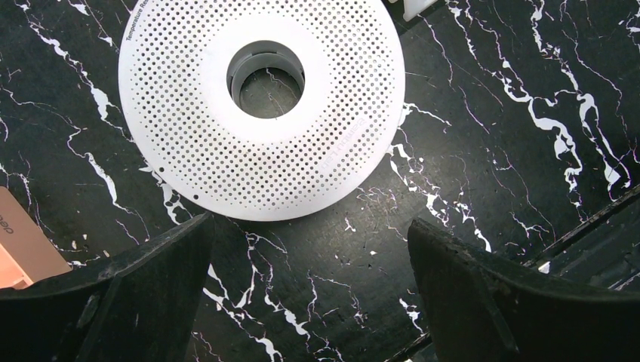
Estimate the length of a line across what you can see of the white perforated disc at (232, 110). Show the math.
True span ≈ 19.3 cm
Opposite edges: (123, 110), (401, 110)
Span in pixels = 401 - 123 = 278 px
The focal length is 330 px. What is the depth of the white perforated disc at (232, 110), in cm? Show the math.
Depth = focal length × true span / span in pixels = 330 × 19.3 / 278 = 22.9 cm
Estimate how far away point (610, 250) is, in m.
0.326
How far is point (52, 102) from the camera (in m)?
0.278
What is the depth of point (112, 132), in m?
0.283
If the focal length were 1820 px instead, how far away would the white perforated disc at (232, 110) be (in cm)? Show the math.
Depth = focal length × true span / span in pixels = 1820 × 19.3 / 278 = 126.4 cm
